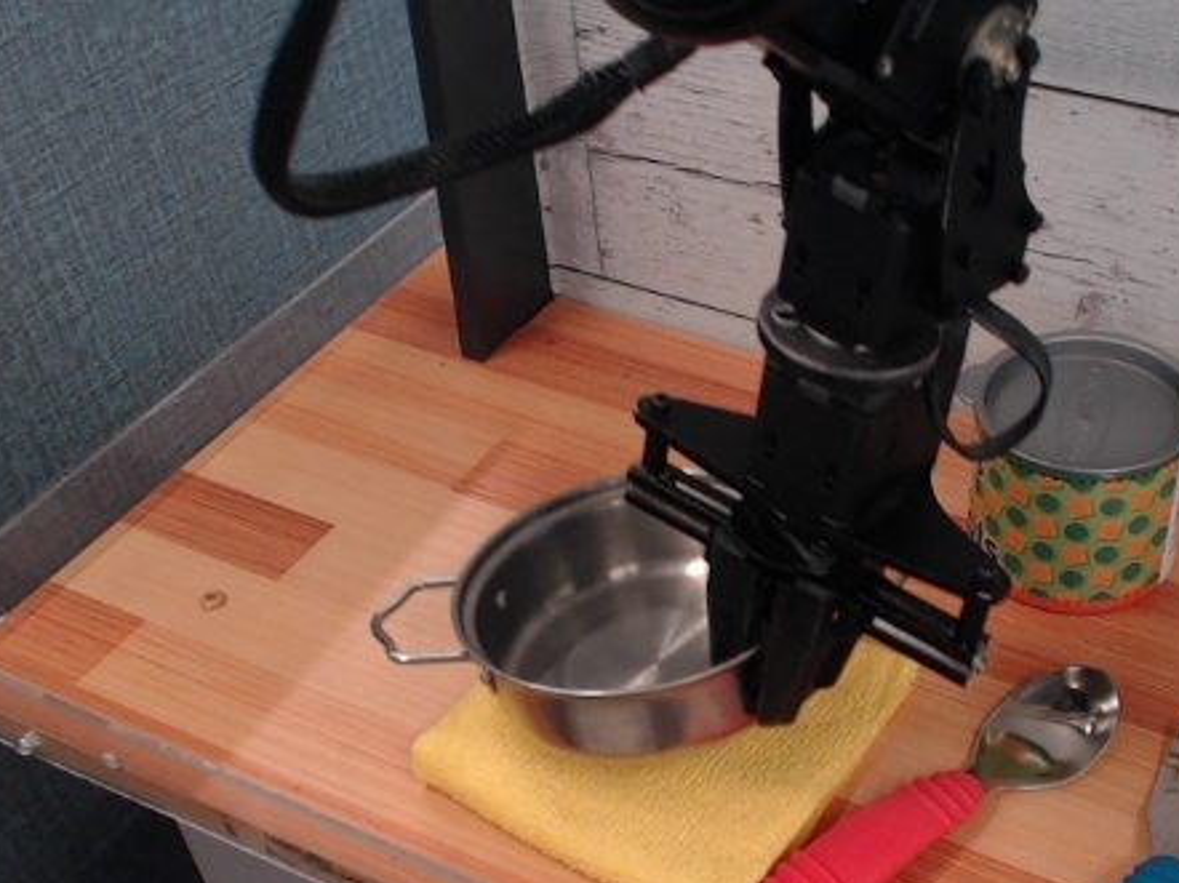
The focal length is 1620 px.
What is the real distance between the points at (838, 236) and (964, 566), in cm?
8.1
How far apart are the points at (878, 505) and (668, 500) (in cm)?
5.6
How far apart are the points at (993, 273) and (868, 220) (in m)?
0.035
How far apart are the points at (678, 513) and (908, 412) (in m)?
0.068
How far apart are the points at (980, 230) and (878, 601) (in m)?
0.093
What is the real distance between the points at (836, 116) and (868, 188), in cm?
2.7
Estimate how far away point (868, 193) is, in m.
0.320
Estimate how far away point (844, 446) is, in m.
0.353
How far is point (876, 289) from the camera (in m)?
0.328
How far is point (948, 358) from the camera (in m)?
0.370
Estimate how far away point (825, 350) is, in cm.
33.8
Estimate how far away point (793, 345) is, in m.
0.338
